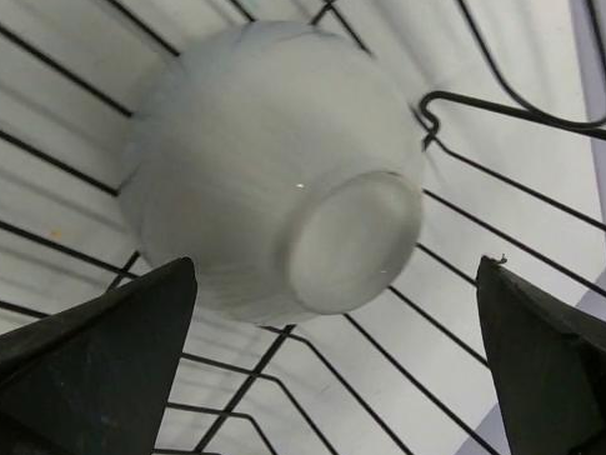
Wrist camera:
the overturned white bowl @ x=269, y=203 horizontal side vs hand	Left
axial distance tip to the overturned white bowl @ x=269, y=203	0.5 inches
